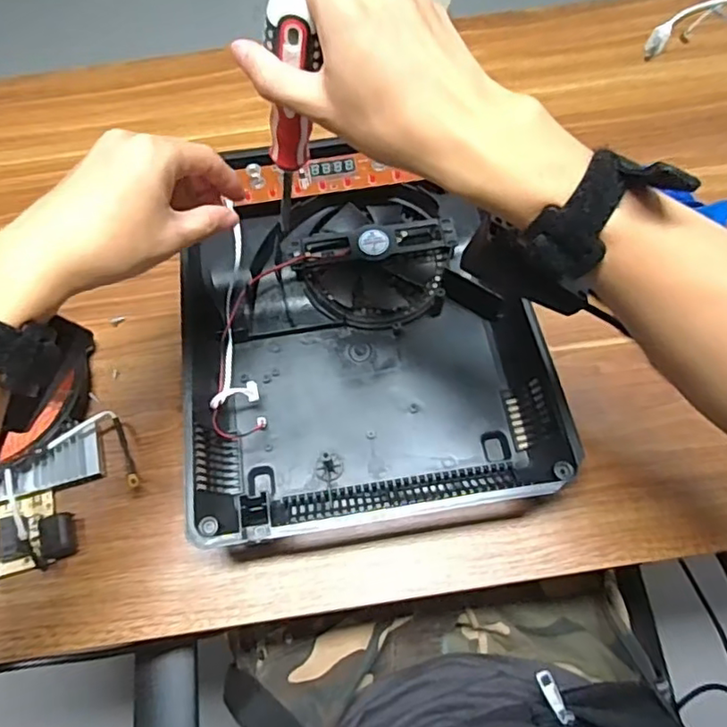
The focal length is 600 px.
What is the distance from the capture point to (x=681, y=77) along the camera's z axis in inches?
25.07

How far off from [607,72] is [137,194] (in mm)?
555

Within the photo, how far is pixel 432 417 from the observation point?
47.1 cm

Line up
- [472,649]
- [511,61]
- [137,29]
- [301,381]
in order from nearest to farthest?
[301,381] < [472,649] < [511,61] < [137,29]

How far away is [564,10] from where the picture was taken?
2.275ft

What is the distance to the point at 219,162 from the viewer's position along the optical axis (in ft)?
1.195

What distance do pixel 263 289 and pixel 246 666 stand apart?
0.378 m

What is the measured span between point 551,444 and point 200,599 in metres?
0.283

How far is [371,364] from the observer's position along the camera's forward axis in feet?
1.602

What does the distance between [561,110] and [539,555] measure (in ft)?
1.510

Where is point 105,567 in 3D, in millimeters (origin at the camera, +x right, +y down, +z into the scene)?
(-194, 153, 452)

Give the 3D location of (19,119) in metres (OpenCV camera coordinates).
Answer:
(-0.372, -0.264, 0.628)

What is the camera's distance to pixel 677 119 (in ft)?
2.052

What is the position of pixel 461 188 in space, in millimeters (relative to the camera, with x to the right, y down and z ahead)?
(48, -85, 291)

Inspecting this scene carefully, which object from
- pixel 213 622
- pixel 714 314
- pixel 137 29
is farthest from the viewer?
pixel 137 29

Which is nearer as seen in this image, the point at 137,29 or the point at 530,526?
the point at 530,526

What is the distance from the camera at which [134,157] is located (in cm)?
31.8

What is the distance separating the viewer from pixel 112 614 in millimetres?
440

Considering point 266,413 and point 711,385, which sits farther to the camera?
point 266,413

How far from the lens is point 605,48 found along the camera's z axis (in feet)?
2.163

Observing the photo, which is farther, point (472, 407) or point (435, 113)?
point (472, 407)

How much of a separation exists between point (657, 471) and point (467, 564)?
16.4cm

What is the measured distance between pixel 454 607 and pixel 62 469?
1.163ft
